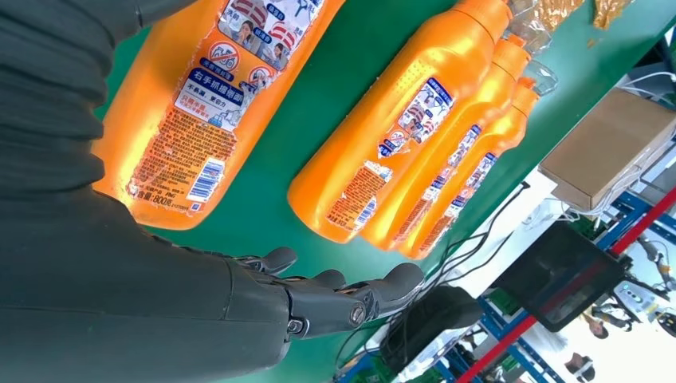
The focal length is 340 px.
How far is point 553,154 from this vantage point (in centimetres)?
67.6

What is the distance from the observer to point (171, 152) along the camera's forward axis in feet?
0.644

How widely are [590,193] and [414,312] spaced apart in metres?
0.435

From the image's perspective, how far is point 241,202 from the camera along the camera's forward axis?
0.329 metres

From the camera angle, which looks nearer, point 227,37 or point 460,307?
point 227,37

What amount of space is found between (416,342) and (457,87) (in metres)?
0.646

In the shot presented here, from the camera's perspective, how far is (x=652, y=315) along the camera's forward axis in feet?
9.163

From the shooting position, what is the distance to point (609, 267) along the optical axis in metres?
1.532

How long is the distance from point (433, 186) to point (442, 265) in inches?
16.20

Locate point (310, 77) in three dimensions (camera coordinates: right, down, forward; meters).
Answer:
(-0.022, -0.097, 0.284)

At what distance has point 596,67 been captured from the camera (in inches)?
21.08

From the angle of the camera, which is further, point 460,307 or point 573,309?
point 573,309

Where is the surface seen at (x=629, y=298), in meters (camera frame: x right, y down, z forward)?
(2.495, 0.876, 2.897)

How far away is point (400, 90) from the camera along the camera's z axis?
278 millimetres

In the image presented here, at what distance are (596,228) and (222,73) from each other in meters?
2.321

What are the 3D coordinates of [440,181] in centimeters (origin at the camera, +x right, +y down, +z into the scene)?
(11.0, -1.5, 36.6)

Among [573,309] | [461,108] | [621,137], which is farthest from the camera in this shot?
[573,309]

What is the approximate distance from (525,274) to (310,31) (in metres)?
1.856

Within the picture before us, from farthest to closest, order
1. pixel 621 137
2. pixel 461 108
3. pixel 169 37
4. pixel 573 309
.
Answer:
1. pixel 573 309
2. pixel 621 137
3. pixel 461 108
4. pixel 169 37

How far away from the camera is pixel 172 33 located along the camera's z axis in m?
0.170

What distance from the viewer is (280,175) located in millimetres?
335

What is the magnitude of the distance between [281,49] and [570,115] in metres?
0.601

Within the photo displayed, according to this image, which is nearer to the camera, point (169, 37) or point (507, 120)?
point (169, 37)
